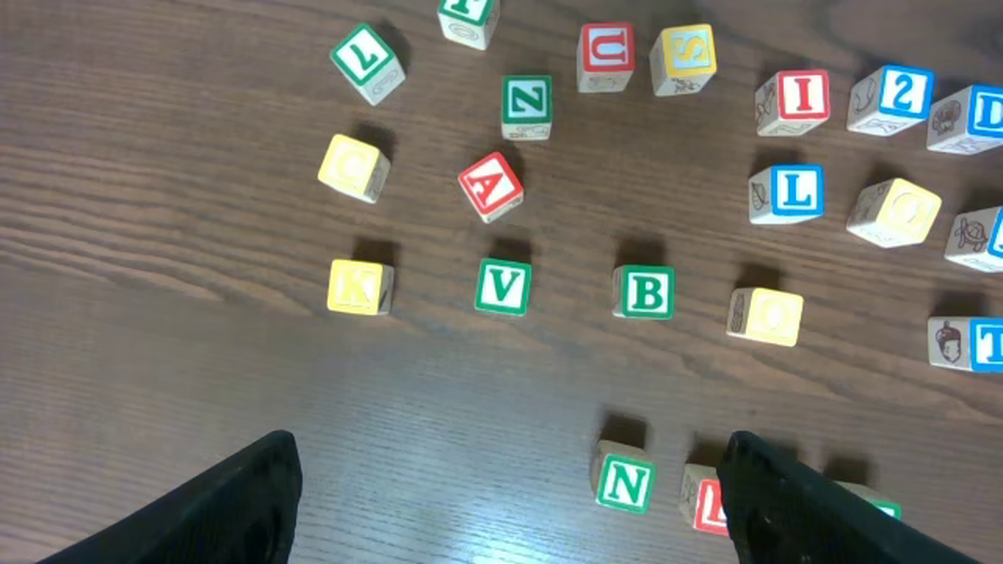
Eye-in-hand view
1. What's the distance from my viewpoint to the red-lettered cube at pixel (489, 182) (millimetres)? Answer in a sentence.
From the viewpoint of this photo, the red-lettered cube at pixel (489, 182) is 298 mm away.
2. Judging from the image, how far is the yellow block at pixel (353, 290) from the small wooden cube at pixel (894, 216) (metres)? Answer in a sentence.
The distance separating the yellow block at pixel (353, 290) and the small wooden cube at pixel (894, 216) is roughly 0.317 m.
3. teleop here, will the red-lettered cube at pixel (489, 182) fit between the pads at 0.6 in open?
No
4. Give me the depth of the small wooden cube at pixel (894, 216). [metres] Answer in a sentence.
Measured from the camera, the small wooden cube at pixel (894, 216) is 0.292 m away.
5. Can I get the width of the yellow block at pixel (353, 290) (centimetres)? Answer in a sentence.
The yellow block at pixel (353, 290) has a width of 3.1 cm.
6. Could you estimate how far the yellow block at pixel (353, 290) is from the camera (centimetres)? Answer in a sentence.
The camera sees the yellow block at pixel (353, 290) at a depth of 29.8 cm.
